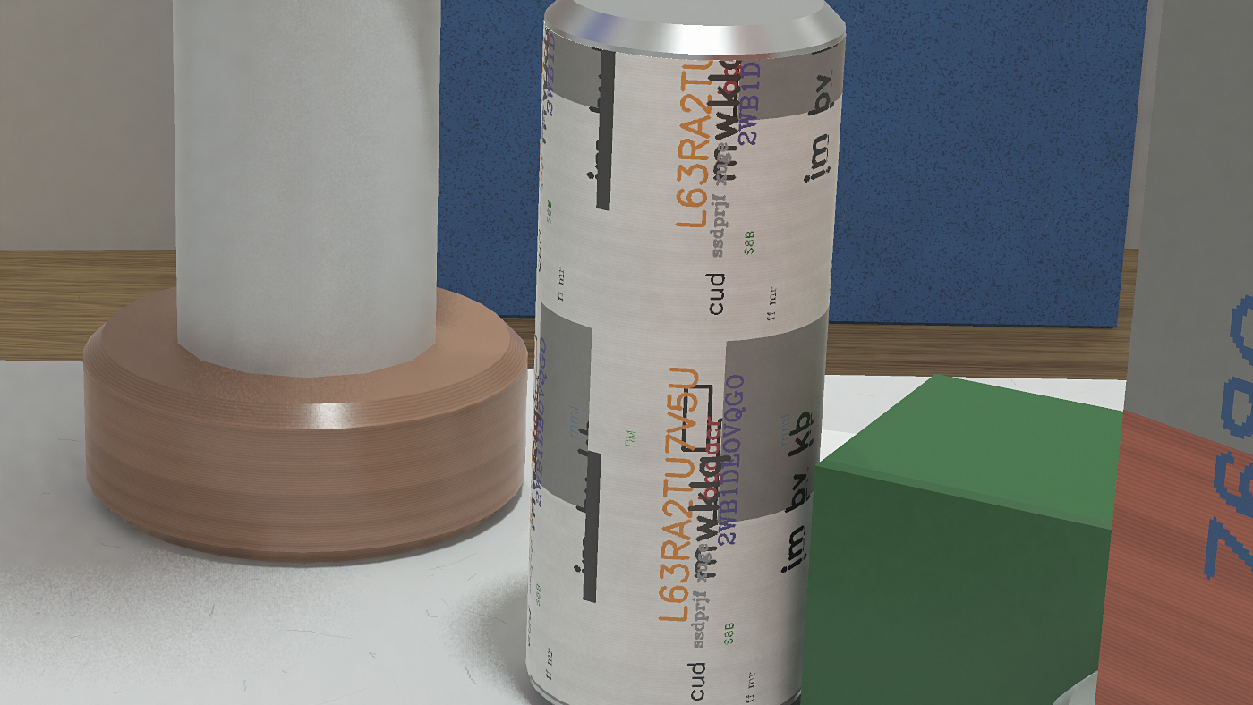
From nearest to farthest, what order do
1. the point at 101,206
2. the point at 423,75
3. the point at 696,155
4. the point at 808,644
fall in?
the point at 696,155 → the point at 808,644 → the point at 423,75 → the point at 101,206

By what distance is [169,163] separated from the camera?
2849 millimetres

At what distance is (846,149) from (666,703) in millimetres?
2167

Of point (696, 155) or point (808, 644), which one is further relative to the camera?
point (808, 644)

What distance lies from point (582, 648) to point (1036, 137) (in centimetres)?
219.5

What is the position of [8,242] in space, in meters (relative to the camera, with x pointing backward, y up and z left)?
(-2.856, 0.107, 0.596)

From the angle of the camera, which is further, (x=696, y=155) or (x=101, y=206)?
(x=101, y=206)

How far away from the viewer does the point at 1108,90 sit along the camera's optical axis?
2673 millimetres

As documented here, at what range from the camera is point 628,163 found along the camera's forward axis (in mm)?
504

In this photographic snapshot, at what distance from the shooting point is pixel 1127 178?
8.863 feet

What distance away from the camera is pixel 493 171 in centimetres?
267.0

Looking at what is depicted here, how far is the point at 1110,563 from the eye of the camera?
10.75 inches

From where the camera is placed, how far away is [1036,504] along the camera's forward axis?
50.9cm

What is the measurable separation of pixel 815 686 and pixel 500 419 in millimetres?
117

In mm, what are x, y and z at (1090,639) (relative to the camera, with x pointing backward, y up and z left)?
(-510, -49, -80)

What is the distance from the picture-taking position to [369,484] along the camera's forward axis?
1.991 ft

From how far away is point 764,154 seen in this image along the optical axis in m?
0.504

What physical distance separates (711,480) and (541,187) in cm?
6.0

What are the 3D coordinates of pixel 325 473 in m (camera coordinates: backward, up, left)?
(-0.603, -0.025, 0.061)

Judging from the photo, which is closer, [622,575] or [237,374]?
[622,575]

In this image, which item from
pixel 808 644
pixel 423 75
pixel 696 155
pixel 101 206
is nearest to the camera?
pixel 696 155

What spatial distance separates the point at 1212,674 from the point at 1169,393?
1.02 inches

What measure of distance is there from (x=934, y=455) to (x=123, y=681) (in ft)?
0.521
